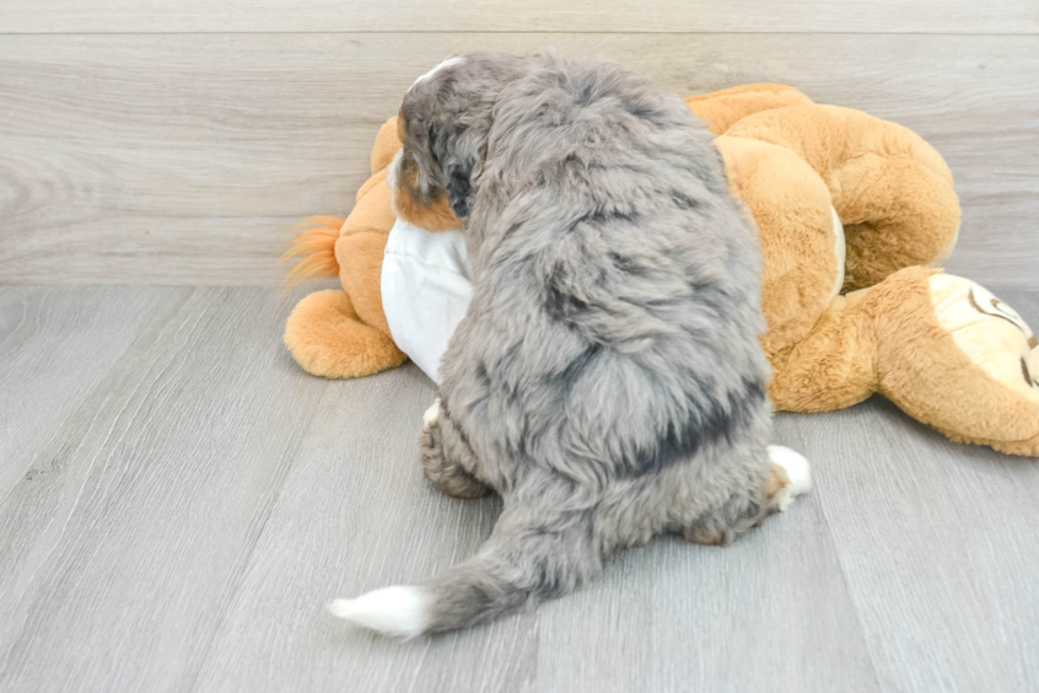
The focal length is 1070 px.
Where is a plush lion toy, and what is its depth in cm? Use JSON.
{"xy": [813, 280], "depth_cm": 63.2}
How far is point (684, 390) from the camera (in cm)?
49.3
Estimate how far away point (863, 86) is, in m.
0.736
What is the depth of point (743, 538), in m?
0.556
